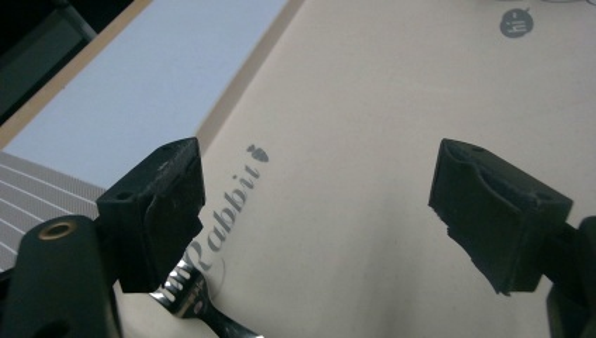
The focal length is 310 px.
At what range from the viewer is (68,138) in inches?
10.98

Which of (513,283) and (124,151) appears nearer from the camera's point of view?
(513,283)

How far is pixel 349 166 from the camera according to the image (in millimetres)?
173

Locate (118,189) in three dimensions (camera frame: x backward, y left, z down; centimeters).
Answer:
(-7.4, 4.3, 0.5)

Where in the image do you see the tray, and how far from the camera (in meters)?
(366, 106), 0.196 meters

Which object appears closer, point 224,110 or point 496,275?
point 496,275

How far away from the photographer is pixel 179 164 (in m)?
0.090

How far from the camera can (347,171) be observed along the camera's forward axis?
0.172m

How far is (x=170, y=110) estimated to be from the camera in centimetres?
25.8

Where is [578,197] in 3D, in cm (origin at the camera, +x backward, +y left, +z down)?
(-13.1, -12.3, 1.3)

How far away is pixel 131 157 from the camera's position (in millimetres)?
237

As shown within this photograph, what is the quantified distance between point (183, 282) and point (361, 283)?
3.57 inches

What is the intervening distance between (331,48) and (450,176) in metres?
0.176

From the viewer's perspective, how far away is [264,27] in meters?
0.294

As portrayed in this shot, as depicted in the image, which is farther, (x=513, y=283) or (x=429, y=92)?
(x=429, y=92)

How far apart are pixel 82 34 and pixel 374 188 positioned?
69.44 inches

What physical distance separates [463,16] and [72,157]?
0.333m

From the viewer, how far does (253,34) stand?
293 millimetres
